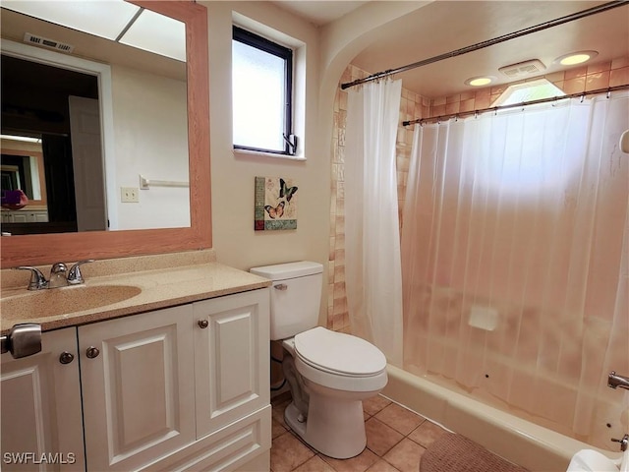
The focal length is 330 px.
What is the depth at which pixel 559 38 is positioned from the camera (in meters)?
1.77

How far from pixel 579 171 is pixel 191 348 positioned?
2006mm

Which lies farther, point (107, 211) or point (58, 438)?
point (107, 211)

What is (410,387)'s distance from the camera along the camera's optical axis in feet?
6.38

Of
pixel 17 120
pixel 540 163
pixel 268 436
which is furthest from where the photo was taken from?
pixel 540 163

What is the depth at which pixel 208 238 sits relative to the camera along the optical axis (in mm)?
1659

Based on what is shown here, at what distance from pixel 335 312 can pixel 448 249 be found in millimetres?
881

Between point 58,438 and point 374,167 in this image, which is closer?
point 58,438

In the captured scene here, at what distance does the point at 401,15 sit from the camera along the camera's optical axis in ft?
5.10

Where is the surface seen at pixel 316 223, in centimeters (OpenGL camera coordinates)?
(2, 8, -213)

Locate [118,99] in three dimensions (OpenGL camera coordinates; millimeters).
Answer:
(-856, 594, -1422)

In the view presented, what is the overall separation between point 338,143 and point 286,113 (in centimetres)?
40

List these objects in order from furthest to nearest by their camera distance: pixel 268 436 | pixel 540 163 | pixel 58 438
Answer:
pixel 540 163 → pixel 268 436 → pixel 58 438

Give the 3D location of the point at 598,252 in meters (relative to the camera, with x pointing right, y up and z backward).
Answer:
(1.42, -0.08, -1.63)

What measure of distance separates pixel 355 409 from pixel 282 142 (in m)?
1.56

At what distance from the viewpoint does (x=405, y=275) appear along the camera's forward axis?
7.77ft

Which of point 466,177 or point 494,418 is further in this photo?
point 466,177

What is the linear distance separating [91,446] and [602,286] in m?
2.24

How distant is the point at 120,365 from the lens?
3.34 ft

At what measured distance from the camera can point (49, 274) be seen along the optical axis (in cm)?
123

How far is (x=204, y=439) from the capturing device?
1.23m

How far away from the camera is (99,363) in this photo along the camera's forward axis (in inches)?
38.6

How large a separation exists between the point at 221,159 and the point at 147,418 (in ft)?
3.80
